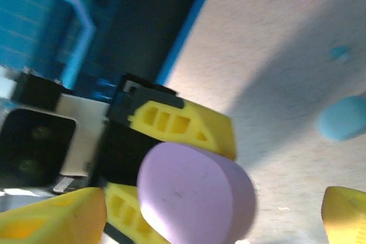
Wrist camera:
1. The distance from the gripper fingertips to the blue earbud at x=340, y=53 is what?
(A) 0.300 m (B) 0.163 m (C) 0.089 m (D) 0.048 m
(A) 0.300 m
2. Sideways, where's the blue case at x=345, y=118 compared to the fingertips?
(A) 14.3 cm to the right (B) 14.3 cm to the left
(A) 14.3 cm to the right
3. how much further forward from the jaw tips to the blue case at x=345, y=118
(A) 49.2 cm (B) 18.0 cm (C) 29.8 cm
(B) 18.0 cm
